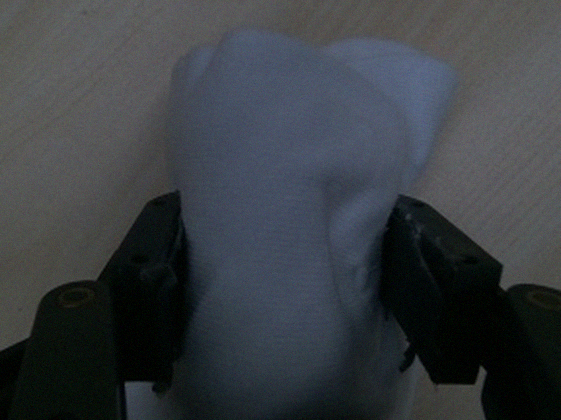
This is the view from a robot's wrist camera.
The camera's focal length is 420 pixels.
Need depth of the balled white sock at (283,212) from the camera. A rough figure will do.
8 centimetres.
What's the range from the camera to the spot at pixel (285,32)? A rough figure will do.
12 centimetres.
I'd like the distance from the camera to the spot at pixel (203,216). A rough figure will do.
8 centimetres.
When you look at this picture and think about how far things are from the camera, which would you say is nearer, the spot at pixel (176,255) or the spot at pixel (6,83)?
The spot at pixel (176,255).
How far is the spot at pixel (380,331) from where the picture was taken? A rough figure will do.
9 centimetres.
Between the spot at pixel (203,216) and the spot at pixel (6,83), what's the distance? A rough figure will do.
9 centimetres.
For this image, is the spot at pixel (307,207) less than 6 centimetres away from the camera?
No.
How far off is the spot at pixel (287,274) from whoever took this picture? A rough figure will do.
8 centimetres.
